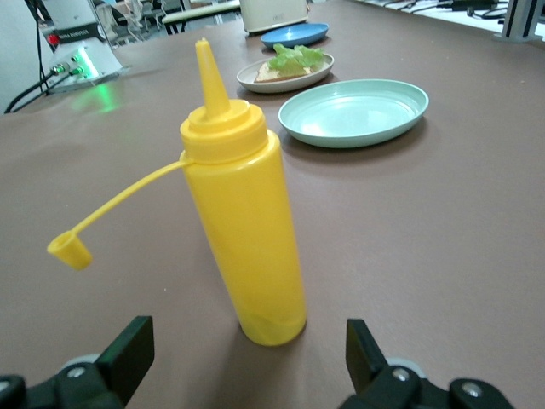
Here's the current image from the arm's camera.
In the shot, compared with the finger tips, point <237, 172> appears higher.
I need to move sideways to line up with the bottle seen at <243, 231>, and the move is 0.4cm left.
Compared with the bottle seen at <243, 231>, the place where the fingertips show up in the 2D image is lower.
